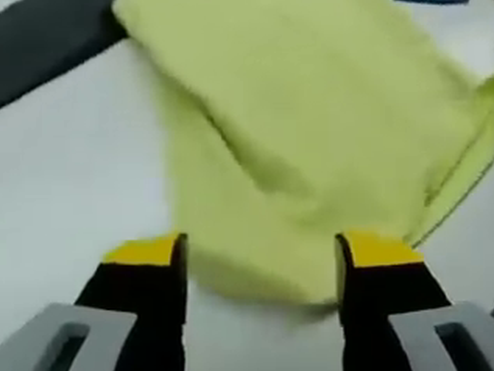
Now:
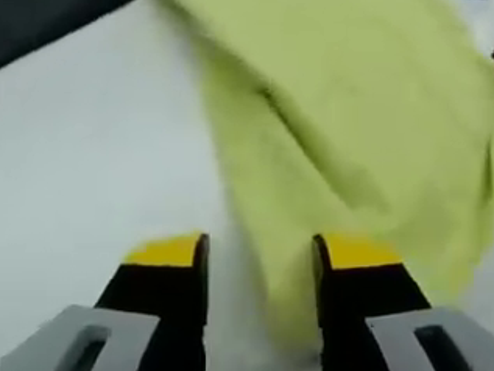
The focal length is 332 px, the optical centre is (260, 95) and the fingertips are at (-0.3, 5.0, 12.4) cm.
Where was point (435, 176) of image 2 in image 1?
[365, 168]
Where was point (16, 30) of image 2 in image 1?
[23, 73]
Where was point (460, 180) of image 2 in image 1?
[401, 175]
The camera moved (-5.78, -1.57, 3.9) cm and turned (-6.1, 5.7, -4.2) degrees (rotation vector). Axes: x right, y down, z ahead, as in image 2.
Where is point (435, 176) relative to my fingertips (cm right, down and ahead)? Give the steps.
Same point in image 1: (365, 168)
Lens distortion: too large to triangulate
Estimated depth: about 17.6 cm
Right of the camera: about 10.6 cm
Down from the camera: about 4.9 cm
From the fingertips = (right, down, depth) - fingertips = (10.6, 4.9, 17.6) - (-0.3, 5.0, 12.4) = (10.9, -0.1, 5.2) cm
Between the fingers? no
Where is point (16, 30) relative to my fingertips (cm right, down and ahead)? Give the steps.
Same point in image 1: (23, 73)
Lens distortion: too large to triangulate
Estimated depth: about 14.2 cm
Right of the camera: about -13.3 cm
Down from the camera: about -3.6 cm
From the fingertips = (right, down, depth) - fingertips = (-13.3, -3.6, 14.2) - (-0.3, 5.0, 12.4) = (-13.0, -8.6, 1.8) cm
Between the fingers? no
